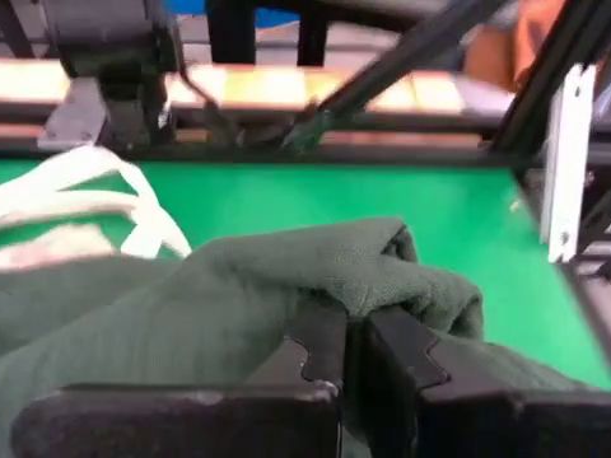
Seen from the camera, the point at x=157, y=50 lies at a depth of 301 millimetres.
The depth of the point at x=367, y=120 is 418 millimetres.
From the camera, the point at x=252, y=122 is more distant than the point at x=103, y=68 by 100 millimetres.
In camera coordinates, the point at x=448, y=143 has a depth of 415 millimetres.
